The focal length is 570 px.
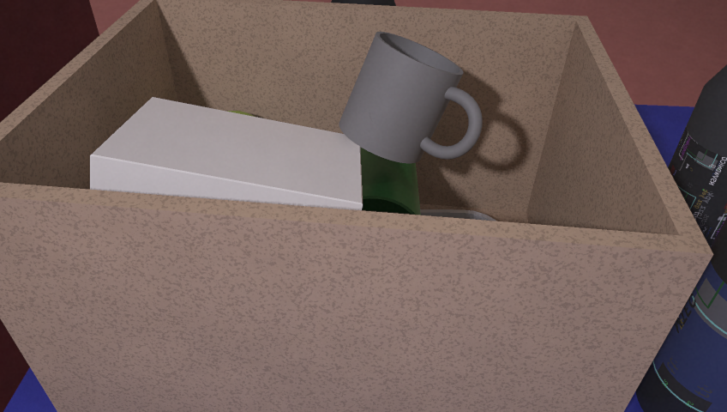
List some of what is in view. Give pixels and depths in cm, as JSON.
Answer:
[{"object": "mug", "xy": [406, 101], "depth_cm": 40.7}]

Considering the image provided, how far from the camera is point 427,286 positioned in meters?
0.303

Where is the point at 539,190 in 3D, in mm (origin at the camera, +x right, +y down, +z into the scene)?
(179, -16, 575)

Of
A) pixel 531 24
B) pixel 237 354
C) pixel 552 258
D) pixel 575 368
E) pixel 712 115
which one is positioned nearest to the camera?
pixel 552 258

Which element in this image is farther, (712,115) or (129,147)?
(712,115)

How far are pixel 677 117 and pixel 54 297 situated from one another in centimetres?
79.8

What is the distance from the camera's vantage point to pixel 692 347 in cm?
38.6

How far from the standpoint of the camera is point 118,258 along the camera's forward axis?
1.033ft

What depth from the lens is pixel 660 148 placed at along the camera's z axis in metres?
0.736

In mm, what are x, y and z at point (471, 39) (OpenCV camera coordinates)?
(98, -150, 511)

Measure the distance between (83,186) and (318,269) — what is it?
0.227m

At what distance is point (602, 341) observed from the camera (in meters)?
0.317

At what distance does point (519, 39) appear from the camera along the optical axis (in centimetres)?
50.6

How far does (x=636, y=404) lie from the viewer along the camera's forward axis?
1.481 ft

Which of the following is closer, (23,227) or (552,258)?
(552,258)

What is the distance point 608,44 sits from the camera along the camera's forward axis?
8.050ft

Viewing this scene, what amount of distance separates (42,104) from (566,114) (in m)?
0.409

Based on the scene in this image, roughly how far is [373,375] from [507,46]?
0.318m
